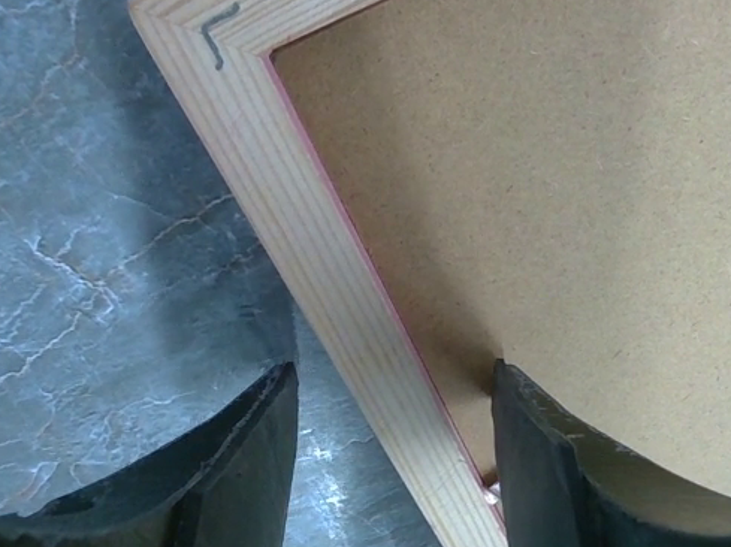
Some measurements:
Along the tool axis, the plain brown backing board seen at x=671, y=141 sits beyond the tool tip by 3.1 centimetres.
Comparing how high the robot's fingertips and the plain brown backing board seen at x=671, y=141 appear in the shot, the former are lower.
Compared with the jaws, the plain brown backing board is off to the right.
